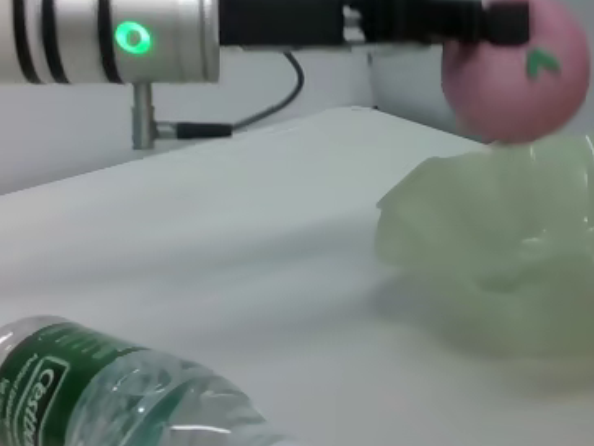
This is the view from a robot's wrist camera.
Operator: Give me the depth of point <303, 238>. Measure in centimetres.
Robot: That's 64.9 cm.
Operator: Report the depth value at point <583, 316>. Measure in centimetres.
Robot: Depth: 41.8 cm.
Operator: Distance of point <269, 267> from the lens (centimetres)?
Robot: Maybe 61.1 cm.
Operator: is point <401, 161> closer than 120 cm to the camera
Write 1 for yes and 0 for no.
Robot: 1
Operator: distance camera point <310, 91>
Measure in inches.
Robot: It's roughly 37.1 in from the lens.
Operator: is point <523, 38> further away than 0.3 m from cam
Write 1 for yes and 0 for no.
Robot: 1
